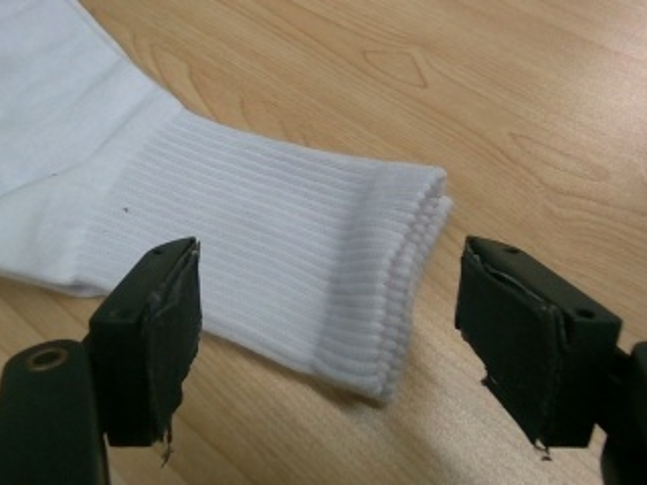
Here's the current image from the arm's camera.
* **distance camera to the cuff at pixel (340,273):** 5.1 in
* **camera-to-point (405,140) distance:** 6.7 in
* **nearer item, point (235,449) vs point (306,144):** Point (235,449)
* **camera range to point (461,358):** 5.4 in
